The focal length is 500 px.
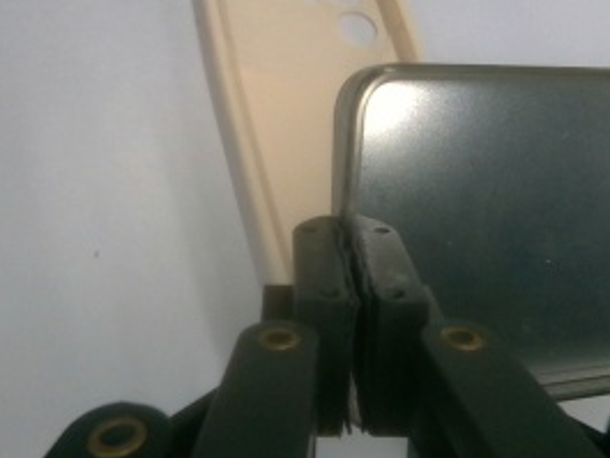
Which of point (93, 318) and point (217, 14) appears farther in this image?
point (217, 14)

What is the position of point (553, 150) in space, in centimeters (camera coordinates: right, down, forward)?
(4.9, -1.6, 10.0)

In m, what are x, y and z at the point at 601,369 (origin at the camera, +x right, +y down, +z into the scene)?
(0.066, 0.031, 0.113)

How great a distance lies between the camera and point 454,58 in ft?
0.715

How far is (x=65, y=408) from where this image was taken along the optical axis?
0.147 m

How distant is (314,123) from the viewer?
0.193 meters

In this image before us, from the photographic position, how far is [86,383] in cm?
15.0

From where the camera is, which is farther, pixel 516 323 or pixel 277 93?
pixel 277 93

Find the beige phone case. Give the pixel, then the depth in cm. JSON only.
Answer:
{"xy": [291, 74], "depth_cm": 19.7}

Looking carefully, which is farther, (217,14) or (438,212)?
(217,14)

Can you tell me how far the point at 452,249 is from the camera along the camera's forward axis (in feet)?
0.328

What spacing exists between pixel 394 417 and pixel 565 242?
0.058 metres

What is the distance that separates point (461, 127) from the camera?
0.319ft

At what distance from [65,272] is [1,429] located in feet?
0.157

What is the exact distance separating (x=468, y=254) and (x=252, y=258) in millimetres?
88

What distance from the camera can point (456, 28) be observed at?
223mm

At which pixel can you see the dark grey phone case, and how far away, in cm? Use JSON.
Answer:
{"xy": [553, 224], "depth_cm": 10.1}

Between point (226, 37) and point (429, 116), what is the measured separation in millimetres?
124

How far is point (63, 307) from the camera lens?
0.155 meters
